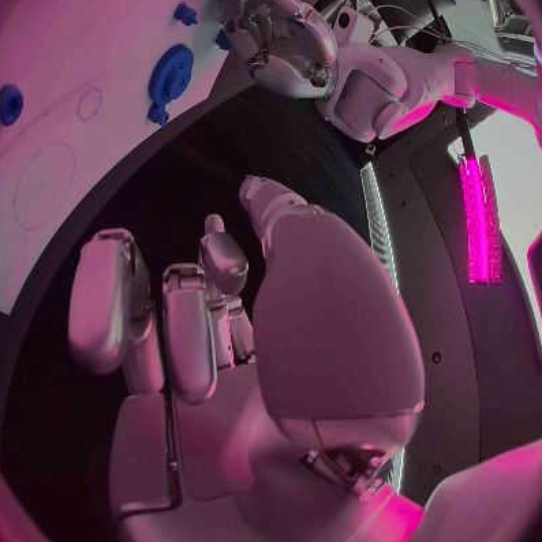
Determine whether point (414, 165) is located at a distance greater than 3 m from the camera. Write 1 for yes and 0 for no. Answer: 0
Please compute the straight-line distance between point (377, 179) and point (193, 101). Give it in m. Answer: 2.56 m
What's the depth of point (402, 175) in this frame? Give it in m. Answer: 1.78 m
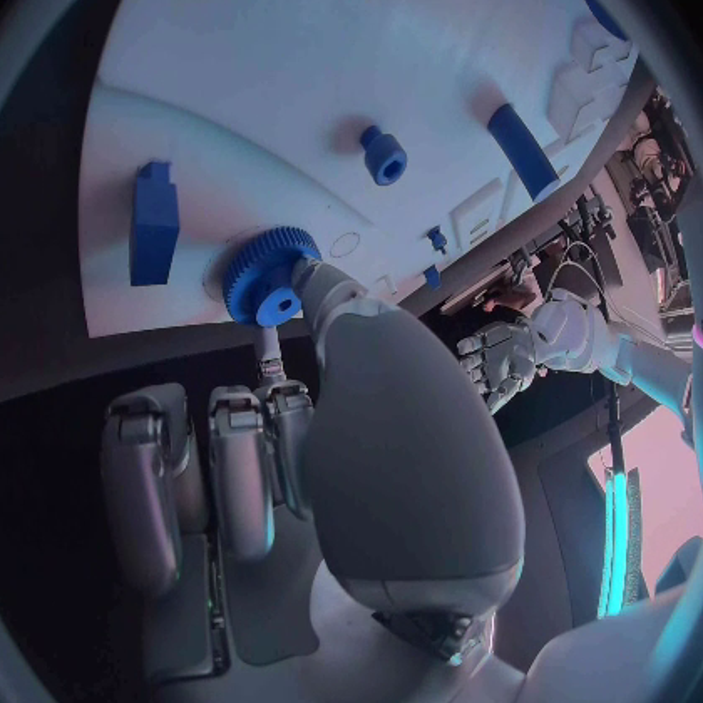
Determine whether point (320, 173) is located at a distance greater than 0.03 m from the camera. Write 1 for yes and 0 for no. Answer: 1
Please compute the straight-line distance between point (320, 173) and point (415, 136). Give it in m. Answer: 0.04 m
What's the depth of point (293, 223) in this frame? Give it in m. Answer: 0.10 m
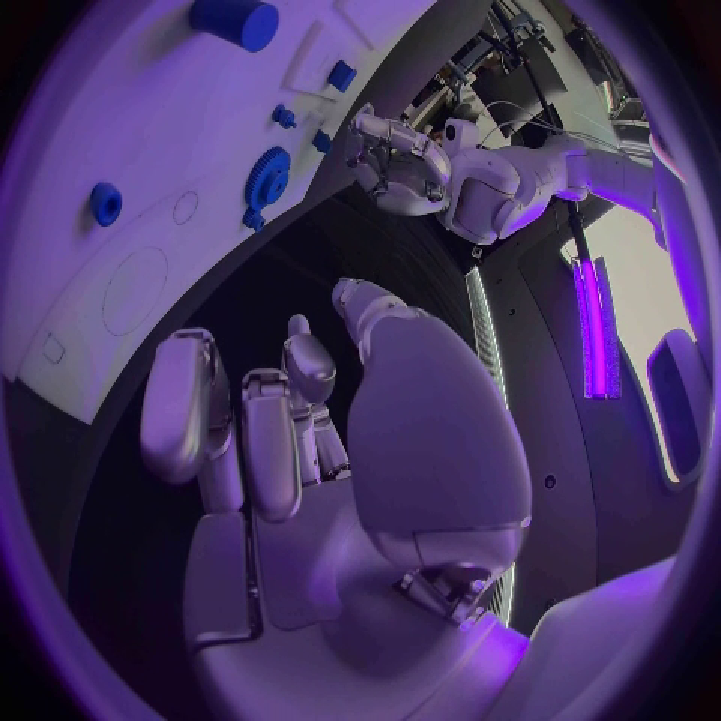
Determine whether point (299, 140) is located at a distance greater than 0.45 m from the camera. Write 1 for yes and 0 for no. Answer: 0
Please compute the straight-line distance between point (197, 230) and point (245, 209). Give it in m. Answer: 0.07 m
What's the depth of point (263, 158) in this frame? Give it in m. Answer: 0.15 m
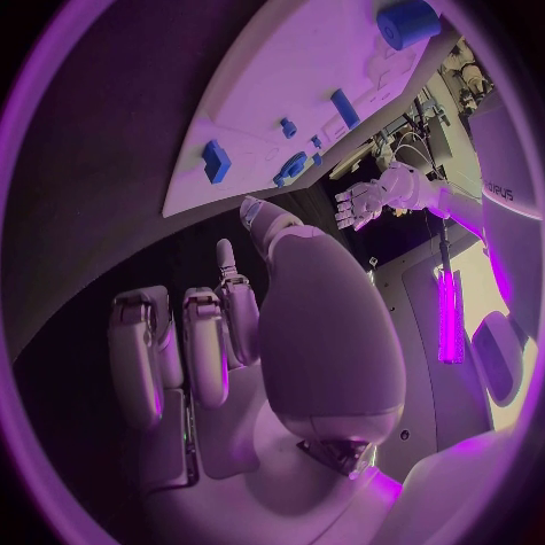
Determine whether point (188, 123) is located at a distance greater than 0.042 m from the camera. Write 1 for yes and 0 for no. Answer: 1
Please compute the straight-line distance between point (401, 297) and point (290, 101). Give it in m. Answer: 2.43 m
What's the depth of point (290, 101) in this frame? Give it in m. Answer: 0.10 m
